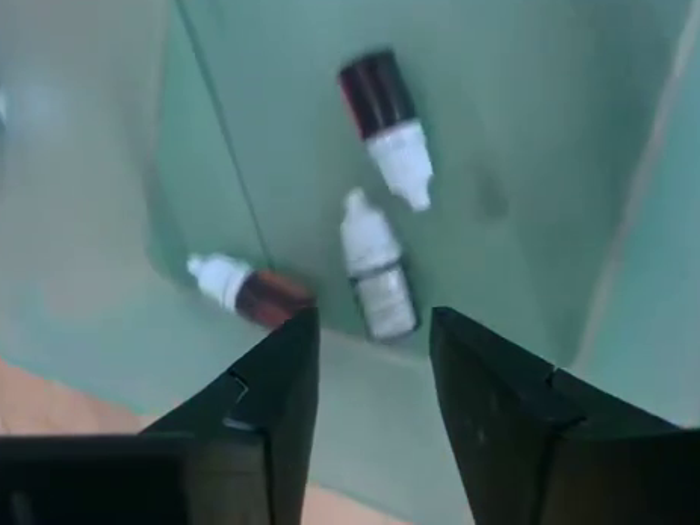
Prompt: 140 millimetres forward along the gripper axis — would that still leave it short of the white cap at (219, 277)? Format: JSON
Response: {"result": false}

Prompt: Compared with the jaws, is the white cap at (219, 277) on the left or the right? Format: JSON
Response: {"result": "left"}

